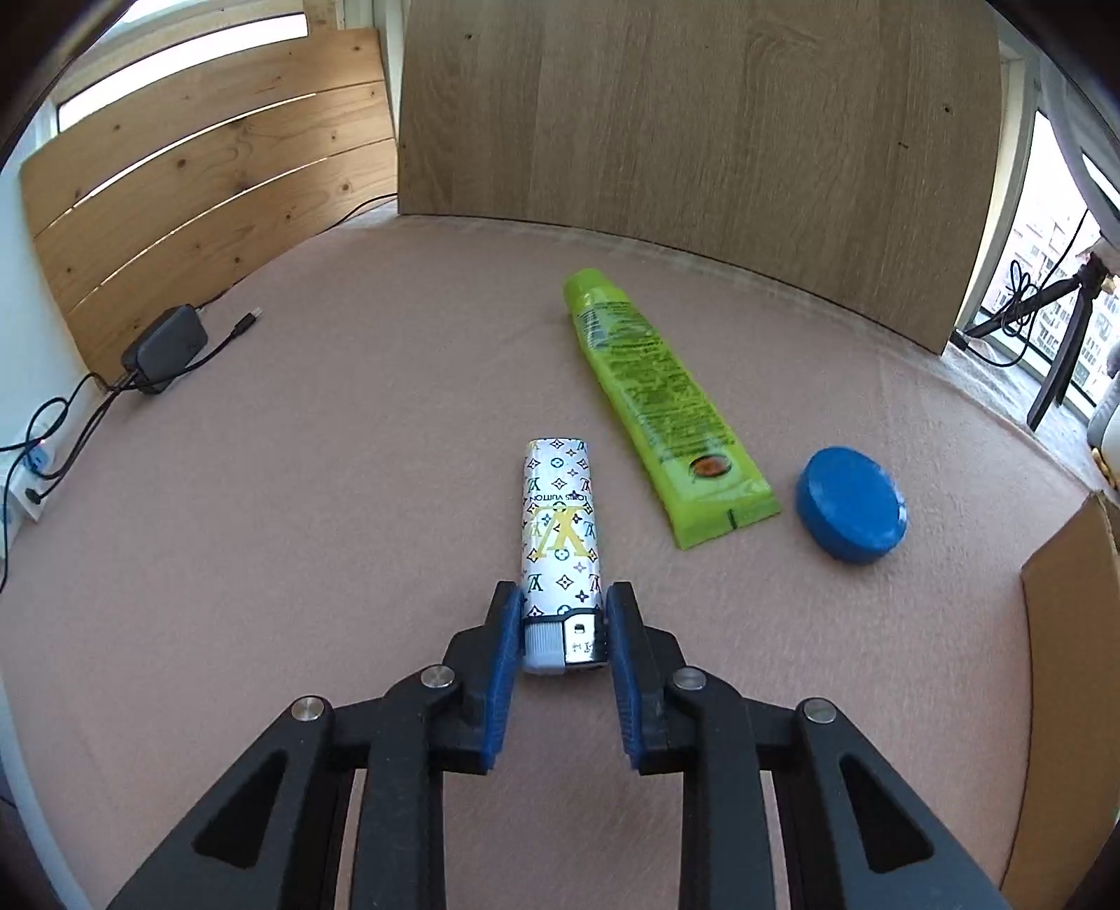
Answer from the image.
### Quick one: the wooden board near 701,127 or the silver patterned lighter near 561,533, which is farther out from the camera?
the wooden board

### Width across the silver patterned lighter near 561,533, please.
22 mm

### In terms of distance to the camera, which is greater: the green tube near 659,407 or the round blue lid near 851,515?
the green tube

